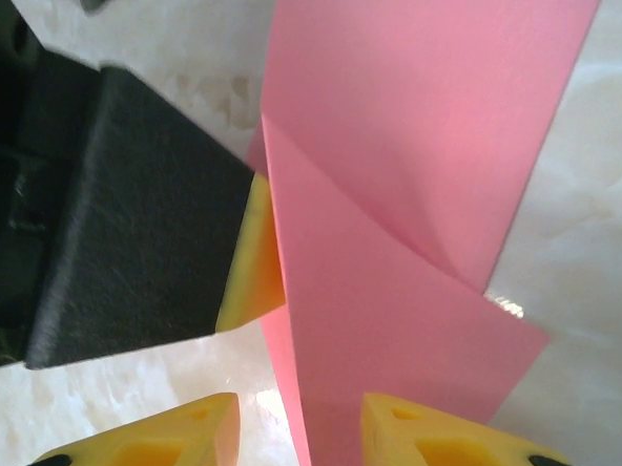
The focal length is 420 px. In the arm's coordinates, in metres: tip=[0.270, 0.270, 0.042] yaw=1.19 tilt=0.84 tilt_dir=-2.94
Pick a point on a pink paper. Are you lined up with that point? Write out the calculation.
Pink paper: pixel (386, 324)
Spot straight below the gripper: (308, 410)
Error right in the picture ≈ 0.018 m
Error up in the picture ≈ 0.019 m
Picture right, in the arm's axes = (cos(yaw), sin(yaw)) = (cos(1.19), sin(1.19)) = (0.372, 0.928)
Picture up, in the arm's axes = (-sin(yaw), cos(yaw)) = (-0.928, 0.372)
Move = error right × picture right + error up × picture up = 0.018 × (0.372, 0.928) + 0.019 × (-0.928, 0.372) = (-0.011, 0.024) m
Goal = tip + move = (0.270, 0.270) + (-0.011, 0.024) = (0.259, 0.294) m
Length of the move = √((-0.011)² + 0.024²) = 0.026 m
Lined up (within 0.02 m)? 0.026 ≥ 0.02, so no
